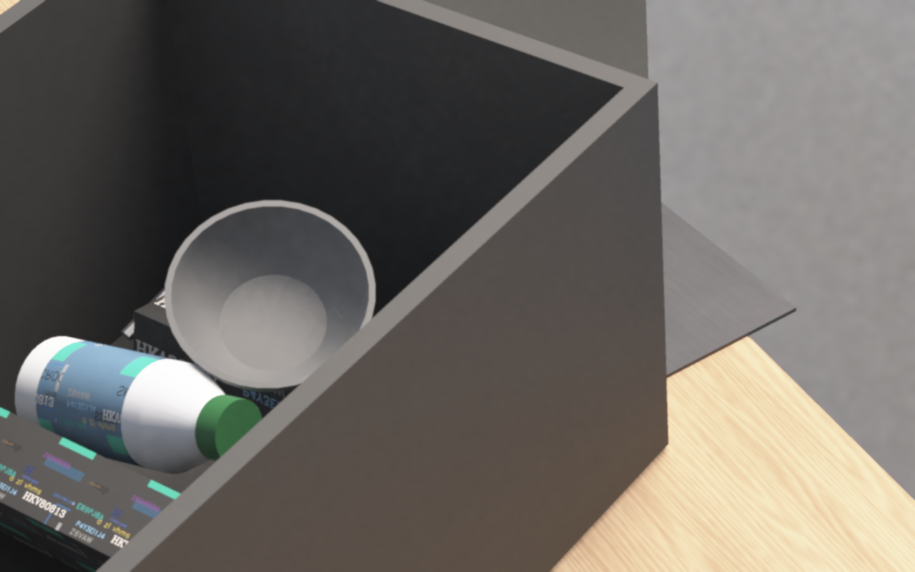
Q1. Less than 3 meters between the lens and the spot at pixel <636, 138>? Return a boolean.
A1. true

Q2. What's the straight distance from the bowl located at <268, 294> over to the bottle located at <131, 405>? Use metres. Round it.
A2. Estimated: 0.1 meters.

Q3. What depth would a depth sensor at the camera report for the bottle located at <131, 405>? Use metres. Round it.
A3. Looks like 1.3 meters.

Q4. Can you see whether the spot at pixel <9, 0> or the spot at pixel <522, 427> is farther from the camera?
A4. That would be the spot at pixel <9, 0>.

